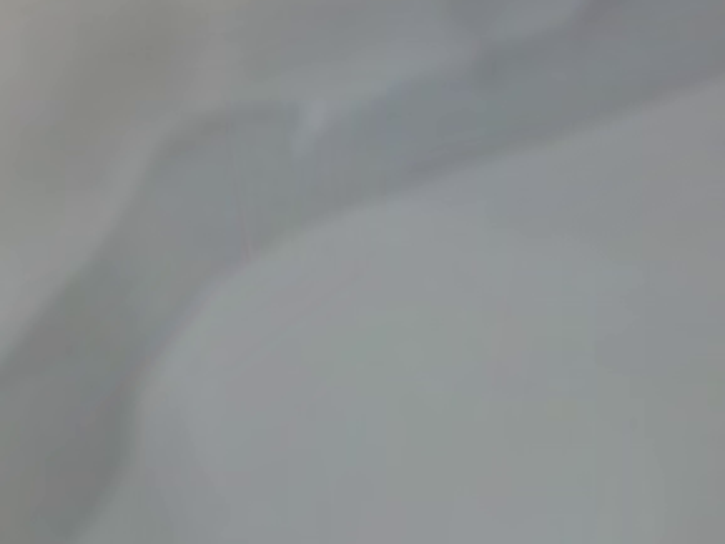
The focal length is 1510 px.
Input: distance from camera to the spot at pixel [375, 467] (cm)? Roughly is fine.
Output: ~39 cm
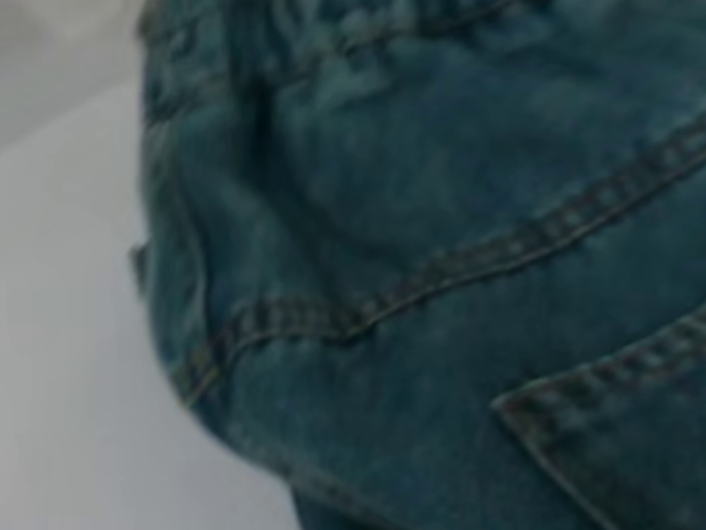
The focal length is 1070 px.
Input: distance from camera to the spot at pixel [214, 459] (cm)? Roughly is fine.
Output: ~30 cm
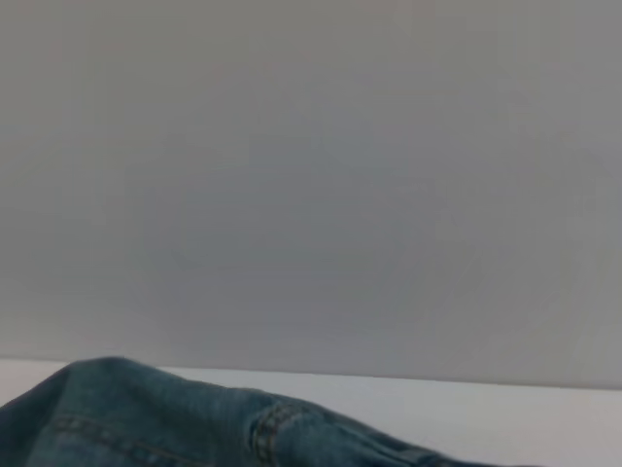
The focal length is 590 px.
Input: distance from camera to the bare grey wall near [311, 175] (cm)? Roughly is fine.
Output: ~33 cm
